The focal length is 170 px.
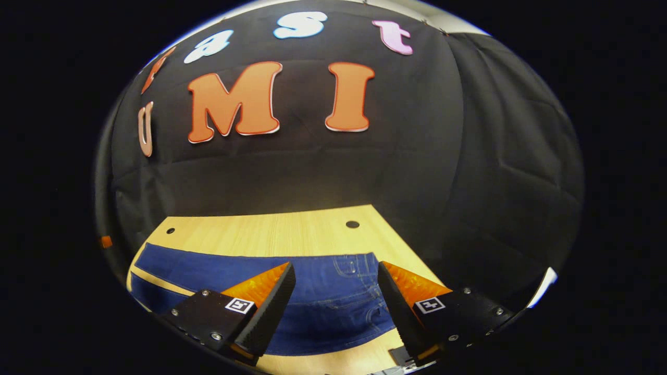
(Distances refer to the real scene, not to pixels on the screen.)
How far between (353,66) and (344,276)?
73.0 cm

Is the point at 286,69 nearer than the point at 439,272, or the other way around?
the point at 286,69

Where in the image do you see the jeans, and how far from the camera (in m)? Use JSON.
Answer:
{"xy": [338, 297], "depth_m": 0.304}

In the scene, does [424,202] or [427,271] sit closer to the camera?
[427,271]

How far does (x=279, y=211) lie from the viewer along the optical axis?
67.5cm

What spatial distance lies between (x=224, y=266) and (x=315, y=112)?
1.996ft

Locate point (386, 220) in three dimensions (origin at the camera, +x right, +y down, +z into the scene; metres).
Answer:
(0.266, 0.165, 0.815)

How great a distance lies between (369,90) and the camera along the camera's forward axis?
481 millimetres

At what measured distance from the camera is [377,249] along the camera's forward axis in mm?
479

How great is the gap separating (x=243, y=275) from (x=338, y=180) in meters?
0.507

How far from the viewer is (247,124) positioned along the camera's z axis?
42.8cm

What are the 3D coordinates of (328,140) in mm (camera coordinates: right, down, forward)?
(-24, -197, 545)

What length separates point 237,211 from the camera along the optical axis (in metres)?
0.623

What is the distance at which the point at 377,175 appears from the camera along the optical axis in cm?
68.5

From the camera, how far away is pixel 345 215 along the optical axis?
26.80 inches

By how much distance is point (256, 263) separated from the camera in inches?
15.60

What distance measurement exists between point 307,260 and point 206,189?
1.671 feet

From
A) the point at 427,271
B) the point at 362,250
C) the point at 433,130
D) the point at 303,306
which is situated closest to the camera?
the point at 303,306
